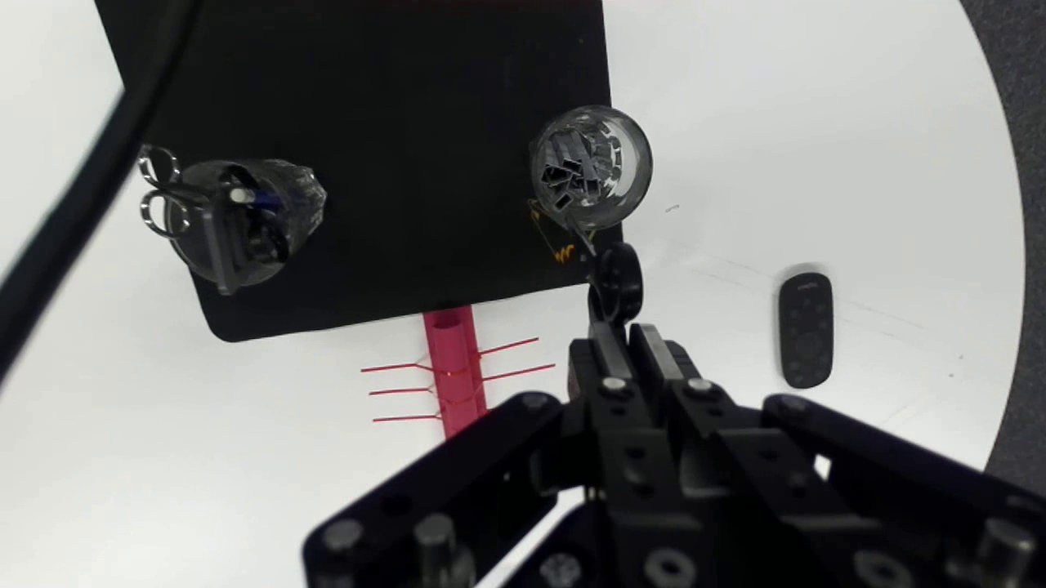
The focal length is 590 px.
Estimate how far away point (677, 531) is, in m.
0.081
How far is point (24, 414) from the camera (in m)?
0.531
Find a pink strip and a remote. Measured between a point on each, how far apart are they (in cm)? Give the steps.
Pink strip: pixel (454, 351), depth: about 51.9 cm
Remote: pixel (807, 330), depth: about 56.6 cm
Difference across the image: about 33.1 cm
Depth difference = 56.6 - 51.9 = 4.7 cm
Straight-line distance = sqrt(difference across the image^2 + depth difference^2) = sqrt(33.1^2 + 4.7^2) = 33.4 cm
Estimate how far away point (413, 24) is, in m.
0.455
